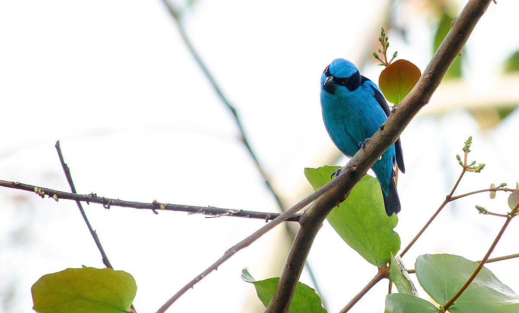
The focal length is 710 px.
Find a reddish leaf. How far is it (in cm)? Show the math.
Pixel: (398, 80)
Endpoints: (386, 98), (411, 62)
Span in the image = √((411 − 386)² + (98 − 62)²) = 44 px
Physical span ≈ 3.1 cm
Depth = focal length × physical span / span in the image = 710 × 3.1 / 44 = 50.0 cm
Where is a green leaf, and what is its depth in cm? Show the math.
Pixel: (361, 217)
Endpoints: (322, 167), (391, 258)
Span in the image = √((391 − 322)² + (258 − 167)²) = 114 px
Physical span ≈ 7.9 cm
Depth = focal length × physical span / span in the image = 710 × 7.9 / 114 = 49.2 cm
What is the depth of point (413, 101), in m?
0.451
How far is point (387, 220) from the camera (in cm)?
49.3
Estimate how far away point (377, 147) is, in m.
0.457
